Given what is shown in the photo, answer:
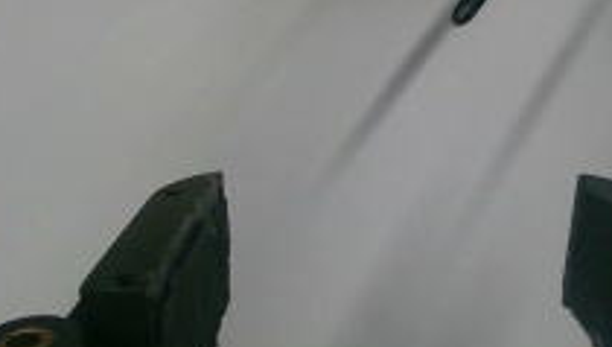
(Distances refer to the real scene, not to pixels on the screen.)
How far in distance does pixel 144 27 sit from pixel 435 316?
154 millimetres

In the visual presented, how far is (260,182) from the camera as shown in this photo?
0.691 feet

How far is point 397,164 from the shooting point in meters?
0.212

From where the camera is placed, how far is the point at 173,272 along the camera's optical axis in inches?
2.99

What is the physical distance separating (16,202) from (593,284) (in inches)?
7.16

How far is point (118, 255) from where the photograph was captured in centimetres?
7.8

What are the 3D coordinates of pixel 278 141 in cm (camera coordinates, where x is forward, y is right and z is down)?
(21.8, -0.9, -1.1)

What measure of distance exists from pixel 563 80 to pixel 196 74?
134 millimetres

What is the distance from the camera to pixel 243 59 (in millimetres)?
237

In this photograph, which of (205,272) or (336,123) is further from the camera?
(336,123)

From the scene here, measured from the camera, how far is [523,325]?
0.182 metres

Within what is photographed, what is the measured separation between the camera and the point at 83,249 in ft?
0.661

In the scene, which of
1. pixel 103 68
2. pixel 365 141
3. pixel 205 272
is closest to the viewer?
pixel 205 272

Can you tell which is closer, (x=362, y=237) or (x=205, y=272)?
(x=205, y=272)

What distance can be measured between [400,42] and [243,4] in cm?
6.4

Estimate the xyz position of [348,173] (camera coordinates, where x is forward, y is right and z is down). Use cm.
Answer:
(21.1, 1.4, 0.0)

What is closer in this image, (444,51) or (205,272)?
(205,272)

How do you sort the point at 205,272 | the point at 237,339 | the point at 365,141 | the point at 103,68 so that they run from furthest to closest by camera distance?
the point at 103,68
the point at 365,141
the point at 237,339
the point at 205,272

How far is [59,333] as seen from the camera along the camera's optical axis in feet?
0.230

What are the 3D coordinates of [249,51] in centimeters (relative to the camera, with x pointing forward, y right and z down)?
(23.9, -2.1, -4.6)

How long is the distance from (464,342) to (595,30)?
13.6 centimetres

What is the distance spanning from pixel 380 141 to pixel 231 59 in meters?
0.065

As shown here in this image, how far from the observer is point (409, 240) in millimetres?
198
